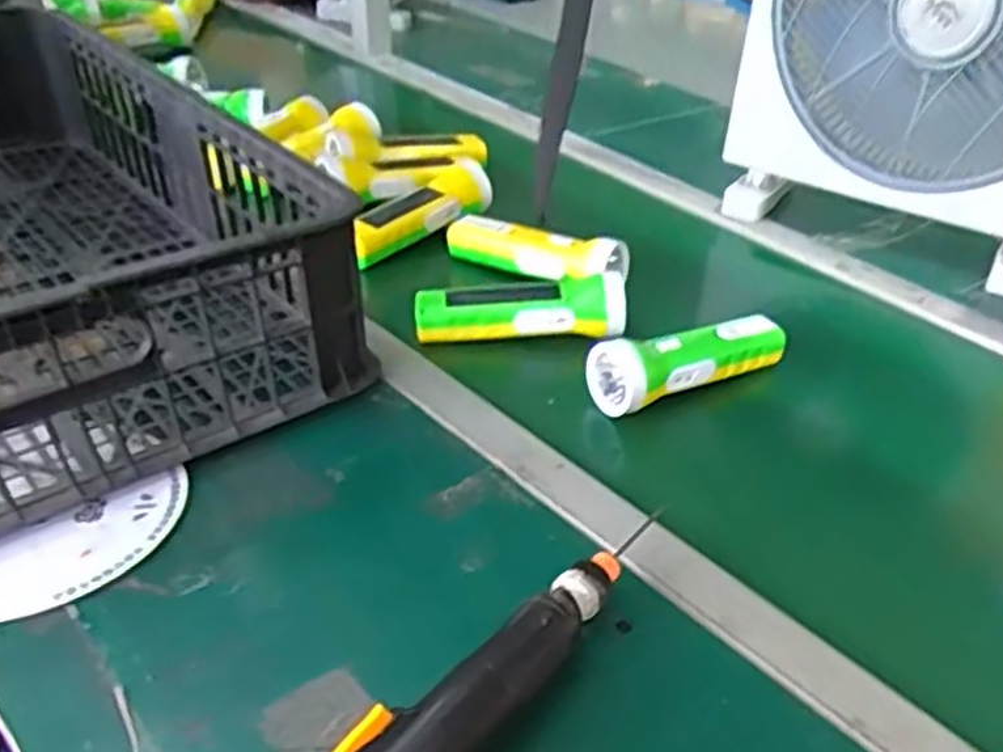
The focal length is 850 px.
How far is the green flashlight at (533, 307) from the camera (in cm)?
70.2
